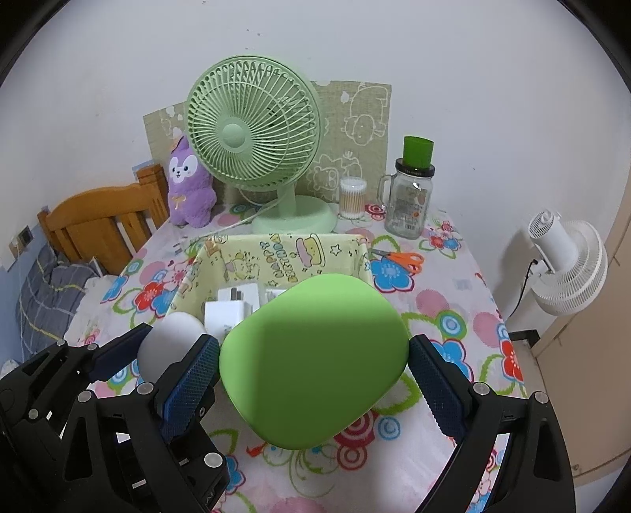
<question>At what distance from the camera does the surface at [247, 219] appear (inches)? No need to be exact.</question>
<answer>About 19 inches.</answer>
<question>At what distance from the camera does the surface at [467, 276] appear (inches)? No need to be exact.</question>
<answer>About 14 inches.</answer>
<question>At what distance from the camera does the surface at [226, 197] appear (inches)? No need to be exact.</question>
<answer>About 23 inches.</answer>
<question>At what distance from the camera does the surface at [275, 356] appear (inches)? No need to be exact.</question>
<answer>About 4 inches.</answer>
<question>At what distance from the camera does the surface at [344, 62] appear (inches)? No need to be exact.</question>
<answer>About 14 inches.</answer>
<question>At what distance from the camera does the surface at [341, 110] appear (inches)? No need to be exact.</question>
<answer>About 17 inches.</answer>
